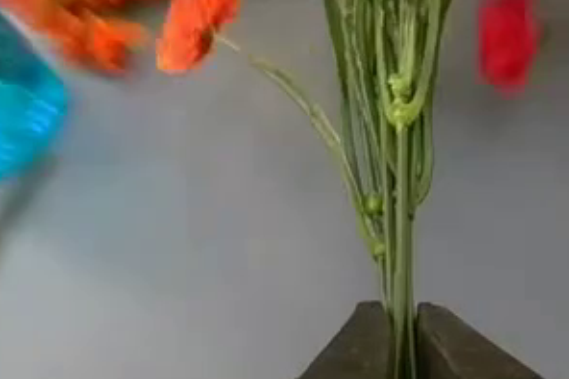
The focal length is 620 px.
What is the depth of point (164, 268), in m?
0.213
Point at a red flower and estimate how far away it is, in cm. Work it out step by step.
Pixel: (508, 25)
Edge pixels: (479, 33), (537, 33)
Apparent size = 537 - 479 = 58 px
Real size ≈ 1.6 cm
Depth = focal length × real size / apparent size = 620 × 1.6 / 58 = 17.1 cm
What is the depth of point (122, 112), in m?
0.260
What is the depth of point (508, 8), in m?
0.176
